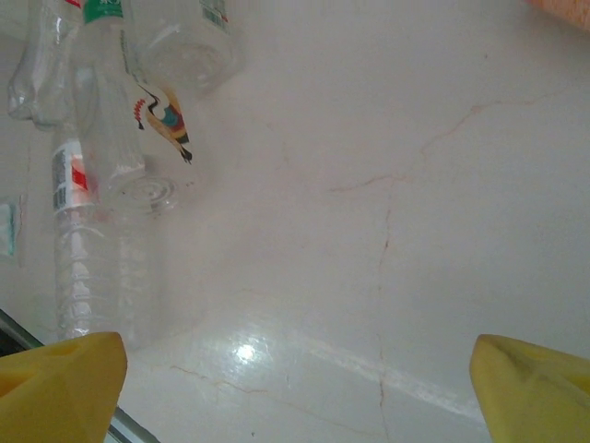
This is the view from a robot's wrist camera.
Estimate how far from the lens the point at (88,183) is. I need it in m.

It's 0.224 m away.

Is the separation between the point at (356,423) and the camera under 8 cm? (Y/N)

N.

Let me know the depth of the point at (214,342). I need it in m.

Its depth is about 0.253 m.

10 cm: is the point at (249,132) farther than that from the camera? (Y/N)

Y.

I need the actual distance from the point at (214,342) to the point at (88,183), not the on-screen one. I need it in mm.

Somewhere around 134 mm.

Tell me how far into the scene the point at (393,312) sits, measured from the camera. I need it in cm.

I'd estimate 18.2 cm.

